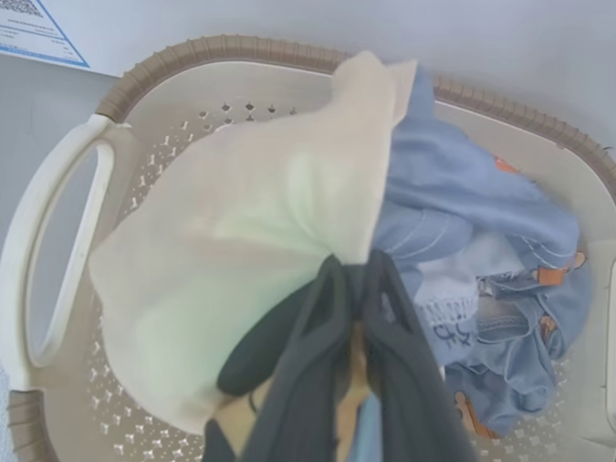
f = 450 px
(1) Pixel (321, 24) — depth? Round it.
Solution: ~21 centimeters
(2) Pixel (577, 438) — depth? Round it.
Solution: ~23 centimeters
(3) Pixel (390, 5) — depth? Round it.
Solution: ~18 centimeters
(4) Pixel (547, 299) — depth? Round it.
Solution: ~23 centimeters
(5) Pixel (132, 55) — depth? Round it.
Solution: ~27 centimeters
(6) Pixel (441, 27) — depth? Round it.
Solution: ~19 centimeters
